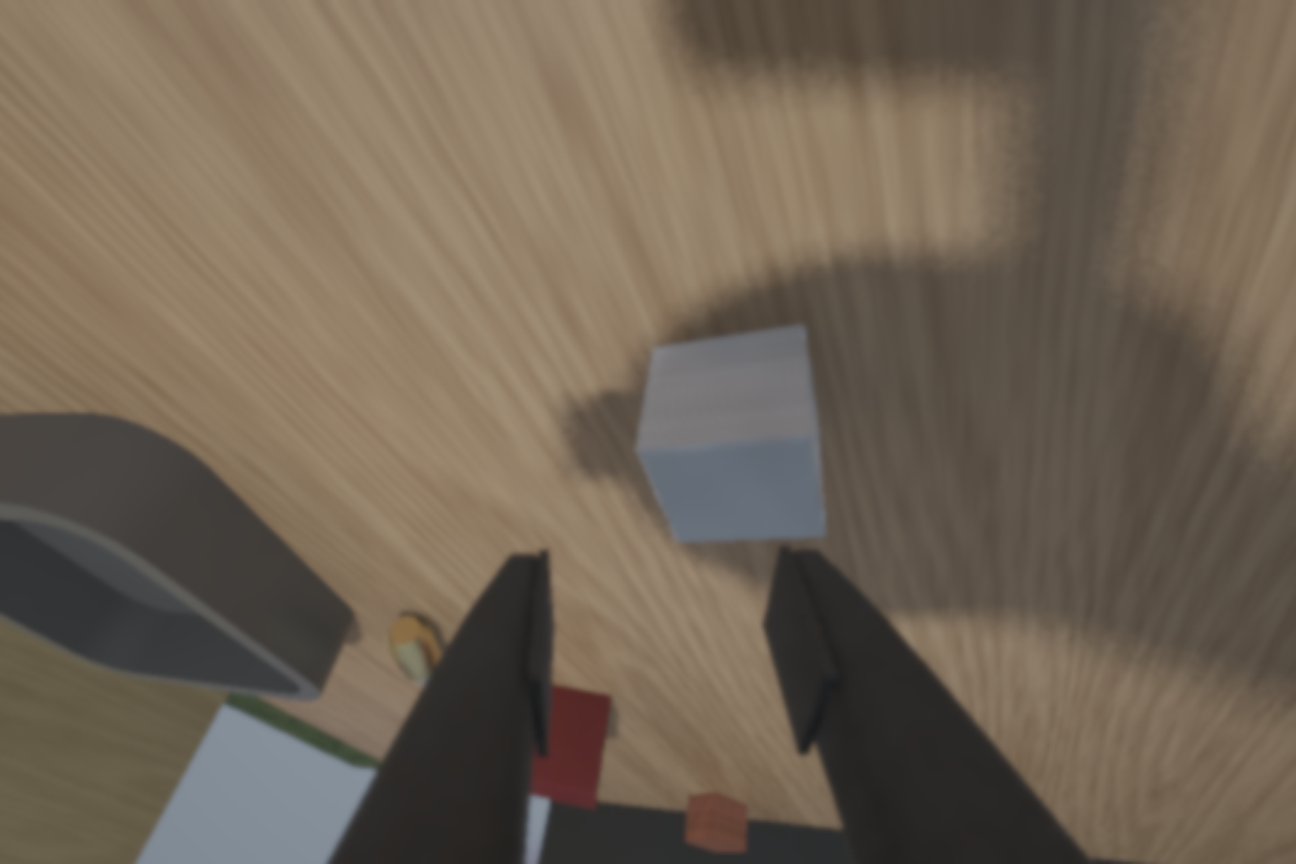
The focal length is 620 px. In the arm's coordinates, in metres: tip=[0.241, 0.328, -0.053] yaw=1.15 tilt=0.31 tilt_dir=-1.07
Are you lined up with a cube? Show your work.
Cube: pixel (733, 438)
Spot straight below the gripper: (673, 480)
Gap right in the image ≈ 0.008 m
Gap up in the image ≈ 0.011 m
Image right, in the arm's axes = (cos(yaw), sin(yaw)) = (cos(1.15), sin(1.15)) = (0.408, 0.913)
Image up, in the arm's axes = (-sin(yaw), cos(yaw)) = (-0.913, 0.408)
Move = gap right × image right + gap up × image up = 0.008 × (0.408, 0.913) + 0.011 × (-0.913, 0.408) = (-0.007, 0.012) m
New position = tip + move = (0.241, 0.328) + (-0.007, 0.012) = (0.234, 0.340) m
Length of the move = √((-0.007)² + 0.012²) = 0.014 m
Lined up (within 0.02 m)? 0.014 < 0.02, so yes
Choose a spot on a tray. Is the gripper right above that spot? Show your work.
Tray: pixel (76, 579)
Spot straight below the gripper: (673, 480)
Gap right in the image ≈ -0.245 m
Gap up in the image ≈ -0.151 m
Image right, in the arm's axes = (cos(yaw), sin(yaw)) = (cos(1.15), sin(1.15)) = (0.408, 0.913)
Image up, in the arm's axes = (-sin(yaw), cos(yaw)) = (-0.913, 0.408)
Move = gap right × image right + gap up × image up = -0.245 × (0.408, 0.913) + (-0.151) × (-0.913, 0.408) = (0.038, -0.285) m
New position = tip + move = (0.241, 0.328) + (0.038, -0.285) = (0.279, 0.043) m
Length of the move = √(0.038² + (-0.285)²) = 0.288 m
Lined up (within 0.02 m)? 0.288 ≥ 0.02, so no
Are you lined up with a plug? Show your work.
Plug: pixel (413, 648)
Spot straight below the gripper: (673, 480)
Gap right in the image ≈ -0.088 m
Gap up in the image ≈ -0.143 m
Image right, in the arm's axes = (cos(yaw), sin(yaw)) = (cos(1.15), sin(1.15)) = (0.408, 0.913)
Image up, in the arm's axes = (-sin(yaw), cos(yaw)) = (-0.913, 0.408)
Move = gap right × image right + gap up × image up = -0.088 × (0.408, 0.913) + (-0.143) × (-0.913, 0.408) = (0.095, -0.139) m
New position = tip + move = (0.241, 0.328) + (0.095, -0.139) = (0.336, 0.189) m
Length of the move = √(0.095² + (-0.139)²) = 0.168 m
Lined up (within 0.02 m)? 0.168 ≥ 0.02, so no
